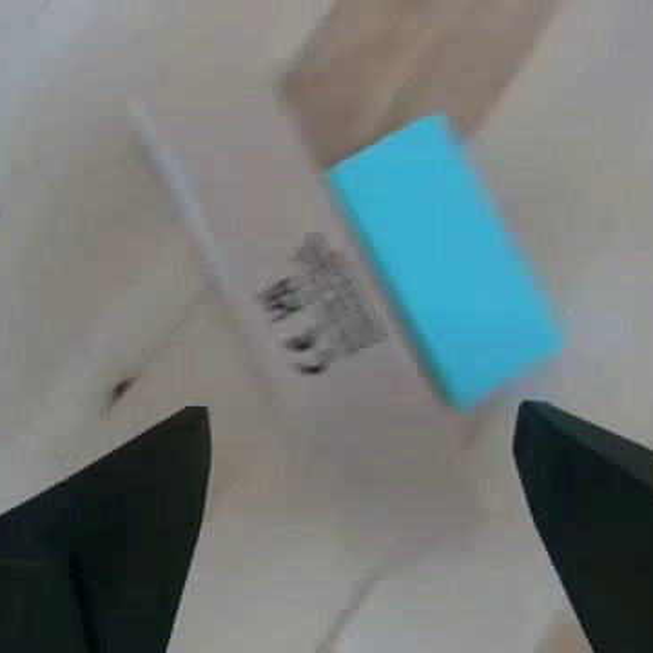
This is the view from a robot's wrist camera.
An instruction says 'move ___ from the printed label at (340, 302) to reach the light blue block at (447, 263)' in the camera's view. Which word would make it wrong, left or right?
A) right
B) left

B

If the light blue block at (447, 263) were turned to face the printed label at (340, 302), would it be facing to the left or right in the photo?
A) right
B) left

B

